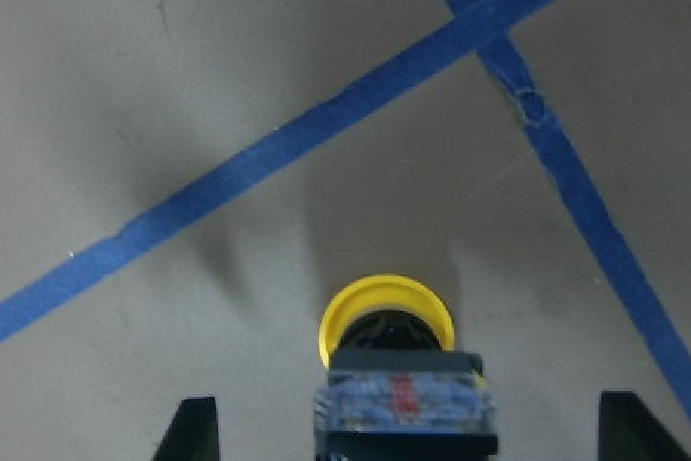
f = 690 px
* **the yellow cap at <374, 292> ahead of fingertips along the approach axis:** 3.7 centimetres
